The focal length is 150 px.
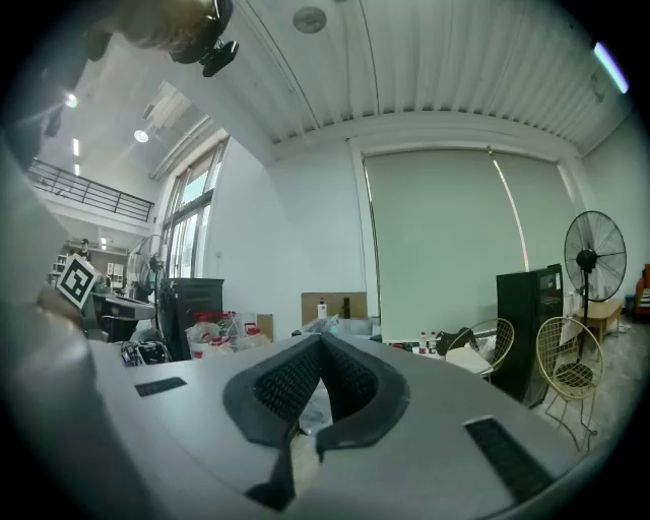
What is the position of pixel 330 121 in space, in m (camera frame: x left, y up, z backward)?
(-0.113, 1.692, -1.530)

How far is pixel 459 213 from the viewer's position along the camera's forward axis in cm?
125.1

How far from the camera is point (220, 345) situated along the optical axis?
83.7 centimetres

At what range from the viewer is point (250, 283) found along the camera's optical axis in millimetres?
1693

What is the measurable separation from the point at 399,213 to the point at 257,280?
5.638 feet

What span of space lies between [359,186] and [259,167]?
1523 millimetres

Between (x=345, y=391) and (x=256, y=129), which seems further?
(x=256, y=129)

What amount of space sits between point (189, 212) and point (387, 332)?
14.964 feet

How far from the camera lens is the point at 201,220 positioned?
8.965 feet

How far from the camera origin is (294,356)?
0.08 m

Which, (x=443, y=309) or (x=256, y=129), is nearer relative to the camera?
(x=443, y=309)

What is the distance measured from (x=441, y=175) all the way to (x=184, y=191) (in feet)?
19.29

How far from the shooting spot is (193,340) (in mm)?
922

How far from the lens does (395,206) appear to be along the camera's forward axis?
58.10 inches

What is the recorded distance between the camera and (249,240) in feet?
5.89

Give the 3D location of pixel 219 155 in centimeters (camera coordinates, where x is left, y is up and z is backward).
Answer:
(260.4, 259.9, -306.3)

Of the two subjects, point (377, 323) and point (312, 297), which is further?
point (312, 297)

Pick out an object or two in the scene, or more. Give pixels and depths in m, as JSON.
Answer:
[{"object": "spray bottle", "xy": [334, 322], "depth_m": 1.136}]
